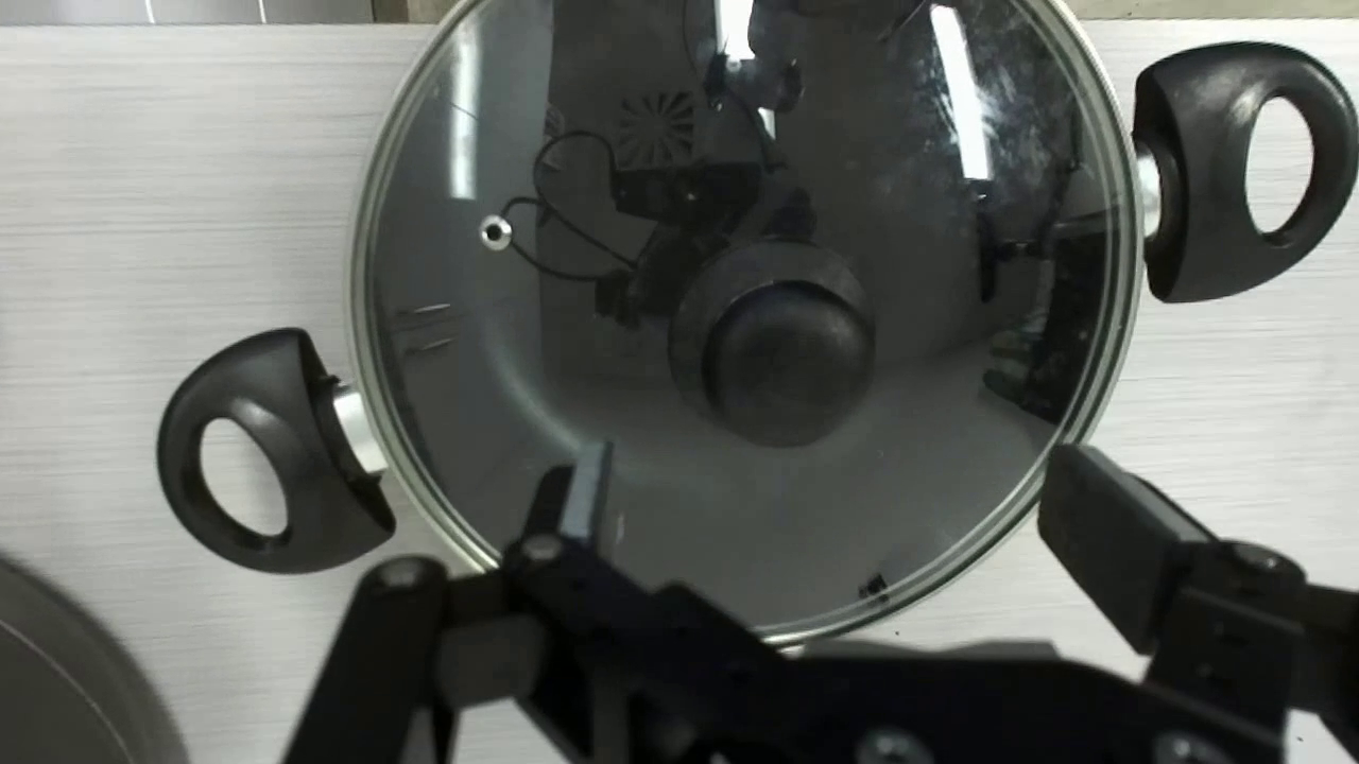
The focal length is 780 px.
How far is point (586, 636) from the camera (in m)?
0.097
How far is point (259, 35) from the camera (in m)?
0.313
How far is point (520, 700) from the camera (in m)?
0.117
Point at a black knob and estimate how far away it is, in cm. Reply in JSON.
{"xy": [790, 337], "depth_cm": 20.2}
